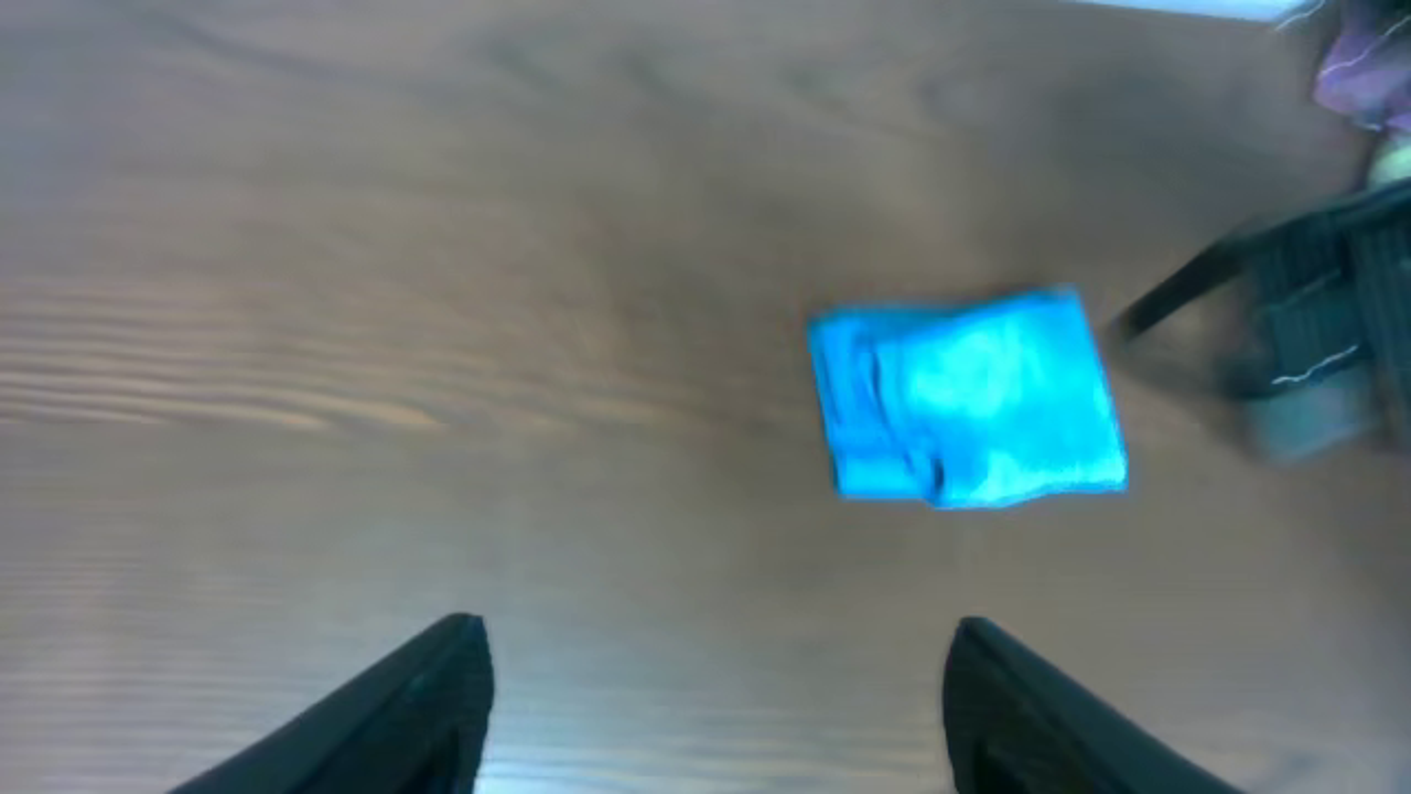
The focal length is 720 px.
**depth of the blue cloth near [962, 389]
(Unit: mm)**
Approx. 394 mm

**how wide the blue cloth near [962, 389] is, in mm?**
Approx. 110 mm

**how big is the blue cloth near [962, 389] lengthwise
(Unit: mm)**
Approx. 159 mm

